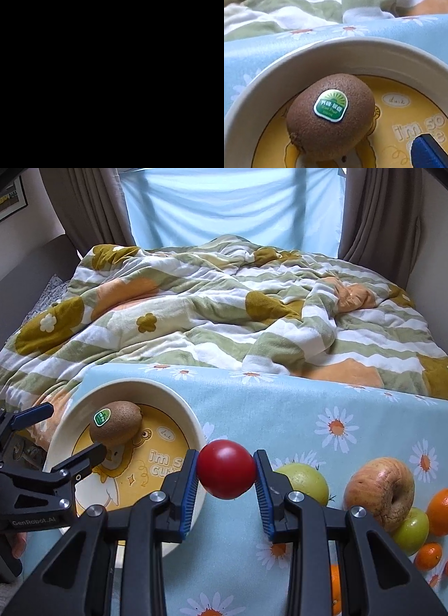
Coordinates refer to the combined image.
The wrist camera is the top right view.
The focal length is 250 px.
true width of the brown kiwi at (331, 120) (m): 0.06
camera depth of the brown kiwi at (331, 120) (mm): 139
